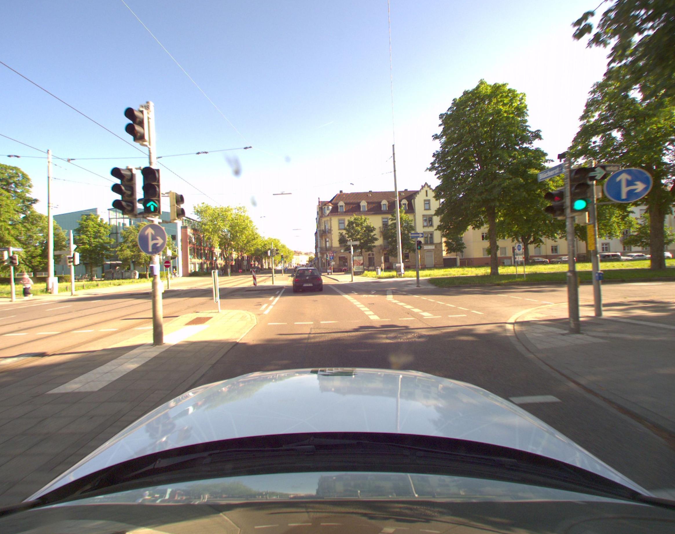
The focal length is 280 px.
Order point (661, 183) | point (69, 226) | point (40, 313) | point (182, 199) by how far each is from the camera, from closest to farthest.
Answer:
point (182, 199) → point (40, 313) → point (661, 183) → point (69, 226)

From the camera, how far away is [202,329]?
21.9 feet

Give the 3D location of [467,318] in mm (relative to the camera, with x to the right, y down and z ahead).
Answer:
(3338, 1292, 7372)

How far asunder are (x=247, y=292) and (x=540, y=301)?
46.2 feet

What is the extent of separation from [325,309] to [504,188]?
13.4 metres

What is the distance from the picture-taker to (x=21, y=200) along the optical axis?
22.0 m

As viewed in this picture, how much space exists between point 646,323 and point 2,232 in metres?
33.9

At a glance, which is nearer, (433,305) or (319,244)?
(433,305)

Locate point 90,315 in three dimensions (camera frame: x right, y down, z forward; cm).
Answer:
(-882, 170, 977)

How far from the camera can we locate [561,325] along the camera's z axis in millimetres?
6086

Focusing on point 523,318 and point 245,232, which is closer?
point 523,318

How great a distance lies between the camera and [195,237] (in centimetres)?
6270

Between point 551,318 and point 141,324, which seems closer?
point 551,318

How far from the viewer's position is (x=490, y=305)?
9201 mm

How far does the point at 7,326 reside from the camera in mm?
8069

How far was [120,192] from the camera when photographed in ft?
15.9

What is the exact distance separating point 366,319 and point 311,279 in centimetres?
788

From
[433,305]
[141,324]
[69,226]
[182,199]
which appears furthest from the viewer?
[69,226]

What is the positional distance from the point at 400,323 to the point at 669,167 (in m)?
23.6

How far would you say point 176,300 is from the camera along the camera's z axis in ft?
44.7

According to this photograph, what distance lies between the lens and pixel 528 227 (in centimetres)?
4169

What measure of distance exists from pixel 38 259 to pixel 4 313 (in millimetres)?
40089

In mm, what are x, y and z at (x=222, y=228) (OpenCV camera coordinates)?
(-25057, -8229, 60017)
